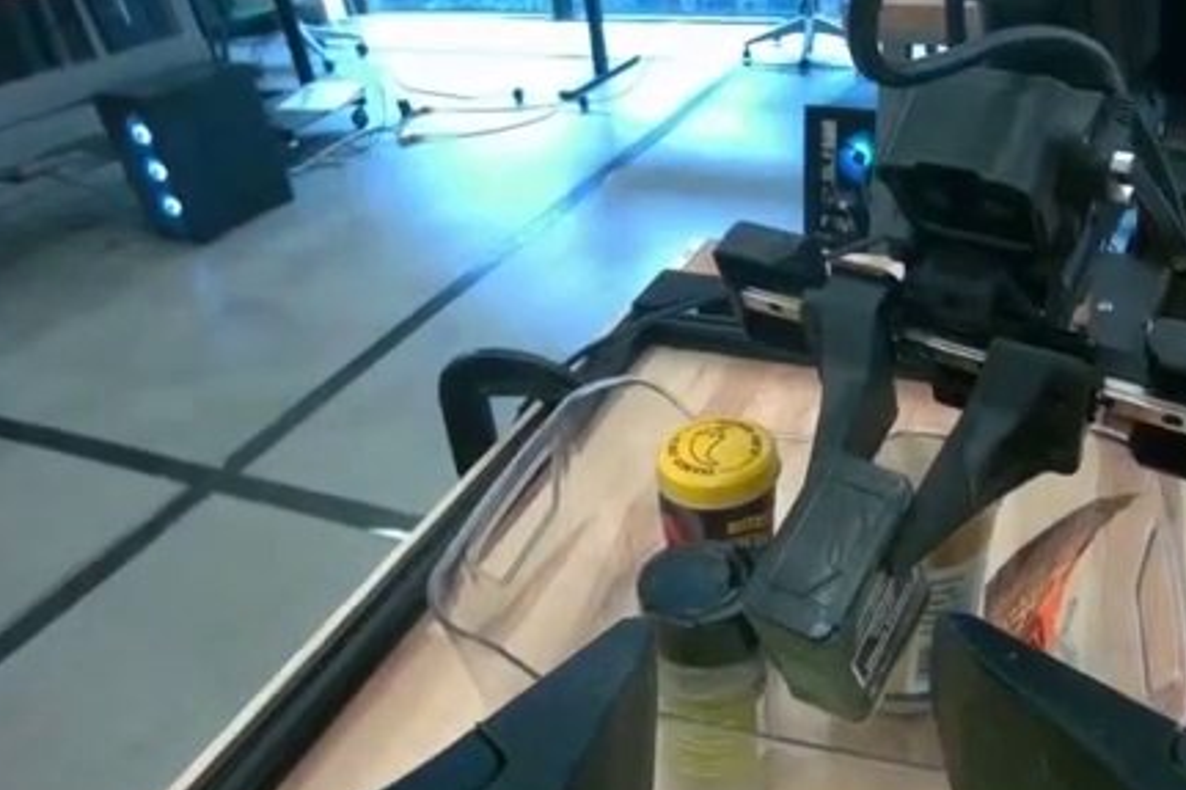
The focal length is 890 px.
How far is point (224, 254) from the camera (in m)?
3.064
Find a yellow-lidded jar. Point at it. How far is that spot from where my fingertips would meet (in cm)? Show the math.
Where the fingertips would meet: pixel (809, 649), depth ≈ 11.0 cm
Yellow-lidded jar: pixel (716, 455), depth ≈ 35.5 cm
Ahead = object depth - fingertip depth = 35.5 - 11.0 = 24.5 cm
Right of the fingertips ≈ -1.4 cm
Down from the fingertips ≈ -3.4 cm
Total distance = sqrt(ahead^2 + right^2 + down^2) = sqrt(24.5^2 + (-1.4)^2 + (-3.4)^2) = 24.8 cm
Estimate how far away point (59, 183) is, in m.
3.307
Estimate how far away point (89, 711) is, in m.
1.504
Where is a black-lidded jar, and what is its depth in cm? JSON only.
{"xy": [694, 576], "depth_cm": 30.7}
